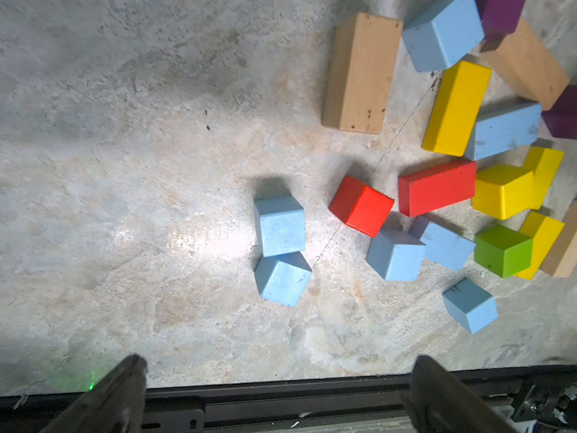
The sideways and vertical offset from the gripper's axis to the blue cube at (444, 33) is 10.1 cm to the right and 10.2 cm up.
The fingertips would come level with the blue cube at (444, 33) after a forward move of 13.1 cm.
